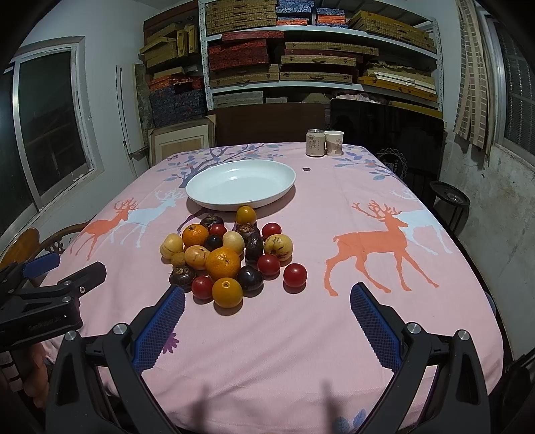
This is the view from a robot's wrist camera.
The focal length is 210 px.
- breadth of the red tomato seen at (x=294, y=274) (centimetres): 3.0
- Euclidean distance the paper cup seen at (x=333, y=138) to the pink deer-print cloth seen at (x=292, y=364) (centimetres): 66.5
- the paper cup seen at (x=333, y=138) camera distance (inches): 24.8
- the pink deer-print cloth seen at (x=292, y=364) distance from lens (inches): 6.9
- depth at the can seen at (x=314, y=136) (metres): 0.628
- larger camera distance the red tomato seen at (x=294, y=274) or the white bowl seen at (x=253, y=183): white bowl
